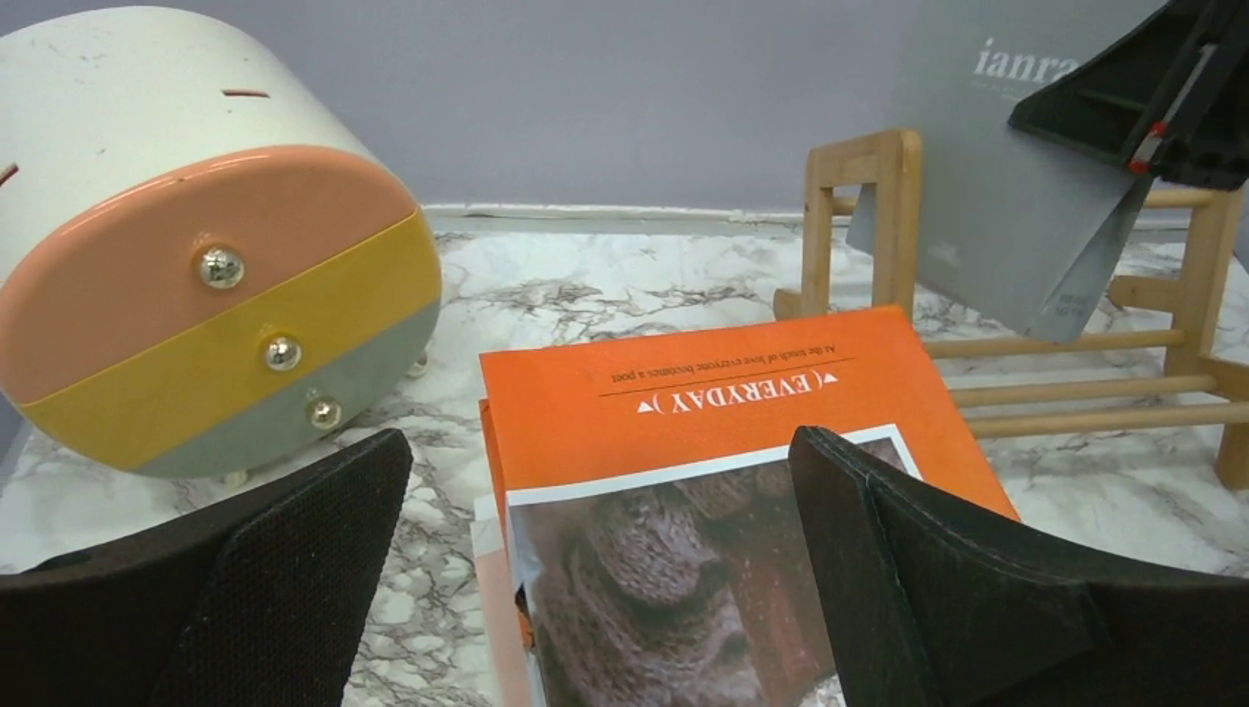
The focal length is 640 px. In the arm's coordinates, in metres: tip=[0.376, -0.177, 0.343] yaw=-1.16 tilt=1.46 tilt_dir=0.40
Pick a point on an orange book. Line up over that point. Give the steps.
Orange book: at (639, 426)
Going straight down, the gripper lands at: (591, 519)
Offset right in the image ~ 0.016 m
Offset up in the image ~ 0.034 m
Image right, in the arm's axes = (cos(yaw), sin(yaw)) = (cos(-1.16), sin(-1.16)) = (0.399, -0.917)
Image up, in the arm's axes = (-sin(yaw), cos(yaw)) = (0.917, 0.399)
Move = offset right * image right + offset up * image up = 0.016 * (0.399, -0.917) + 0.034 * (0.917, 0.399) = (0.038, -0.001) m
Target = tip + move = (0.376, -0.177) + (0.038, -0.001) = (0.414, -0.178) m
Length of the move = sqrt(0.038**2 + (-0.001)**2) = 0.038 m
Lined up already (within 0.02 m)? 0.038 >= 0.02, so no
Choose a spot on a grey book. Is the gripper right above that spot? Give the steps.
Grey book: at (1030, 212)
Going straight down, the gripper lands at: (591, 519)
Offset right in the image ~ 0.222 m
Offset up in the image ~ 0.175 m
Image right, in the arm's axes = (cos(yaw), sin(yaw)) = (cos(-1.16), sin(-1.16)) = (0.399, -0.917)
Image up, in the arm's axes = (-sin(yaw), cos(yaw)) = (0.917, 0.399)
Move = offset right * image right + offset up * image up = 0.222 * (0.399, -0.917) + 0.175 * (0.917, 0.399) = (0.249, -0.134) m
Target = tip + move = (0.376, -0.177) + (0.249, -0.134) = (0.625, -0.311) m
Length of the move = sqrt(0.249**2 + (-0.134)**2) = 0.283 m
Lined up (within 0.02 m)? 0.283 >= 0.02, so no
